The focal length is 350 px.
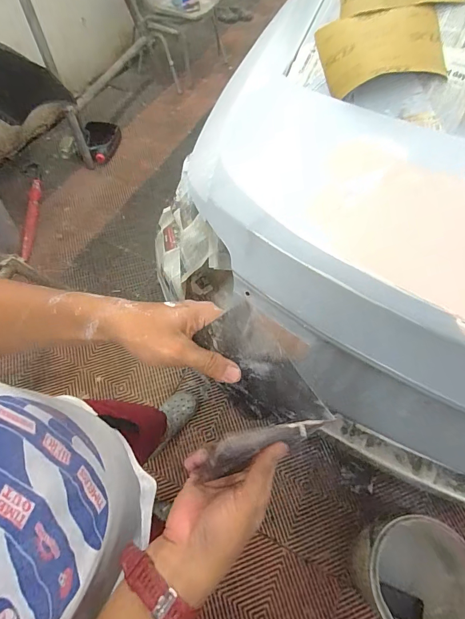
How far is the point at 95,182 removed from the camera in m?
2.10

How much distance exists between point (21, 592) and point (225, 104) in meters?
0.82

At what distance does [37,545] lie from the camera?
283 mm

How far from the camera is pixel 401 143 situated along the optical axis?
57.3cm

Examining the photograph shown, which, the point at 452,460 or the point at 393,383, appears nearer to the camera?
the point at 393,383

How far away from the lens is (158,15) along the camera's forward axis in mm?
2194

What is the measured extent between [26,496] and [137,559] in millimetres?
116

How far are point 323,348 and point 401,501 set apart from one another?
103.6cm

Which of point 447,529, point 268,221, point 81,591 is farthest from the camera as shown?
point 447,529

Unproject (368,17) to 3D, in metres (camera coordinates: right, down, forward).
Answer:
(0.258, -0.559, 0.639)

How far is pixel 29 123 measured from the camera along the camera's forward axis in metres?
2.11

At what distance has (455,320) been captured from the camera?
432 mm

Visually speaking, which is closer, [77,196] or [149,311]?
[149,311]

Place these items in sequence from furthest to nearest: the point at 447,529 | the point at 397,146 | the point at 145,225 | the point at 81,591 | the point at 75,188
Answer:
the point at 75,188, the point at 145,225, the point at 447,529, the point at 397,146, the point at 81,591

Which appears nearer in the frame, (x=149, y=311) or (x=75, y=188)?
(x=149, y=311)

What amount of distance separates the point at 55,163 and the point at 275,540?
225.3 centimetres

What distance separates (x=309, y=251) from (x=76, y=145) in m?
2.16

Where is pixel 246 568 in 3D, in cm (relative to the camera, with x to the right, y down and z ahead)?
(4.8, 87.5, 125.2)

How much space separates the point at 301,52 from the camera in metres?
0.69

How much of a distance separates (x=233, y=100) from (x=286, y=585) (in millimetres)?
1447

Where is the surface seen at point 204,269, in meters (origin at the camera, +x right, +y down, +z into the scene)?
(-0.054, -0.080, 0.680)

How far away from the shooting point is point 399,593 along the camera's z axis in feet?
3.71

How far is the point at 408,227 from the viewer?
50.5 cm
